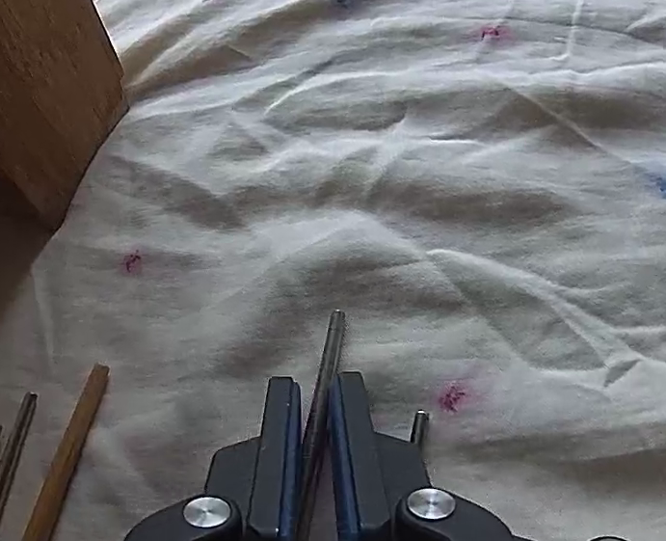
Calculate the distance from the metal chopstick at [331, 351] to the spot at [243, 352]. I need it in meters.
0.021 m.

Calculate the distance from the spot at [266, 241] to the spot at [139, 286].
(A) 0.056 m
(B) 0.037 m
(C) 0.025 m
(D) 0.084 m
B

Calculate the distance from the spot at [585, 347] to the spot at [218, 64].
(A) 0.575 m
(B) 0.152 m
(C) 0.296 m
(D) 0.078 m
B

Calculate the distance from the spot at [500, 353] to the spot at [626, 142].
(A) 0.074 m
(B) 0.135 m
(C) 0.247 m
A

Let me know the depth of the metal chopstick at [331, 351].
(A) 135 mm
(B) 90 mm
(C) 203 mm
A

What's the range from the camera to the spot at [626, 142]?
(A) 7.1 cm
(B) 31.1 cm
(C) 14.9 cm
C

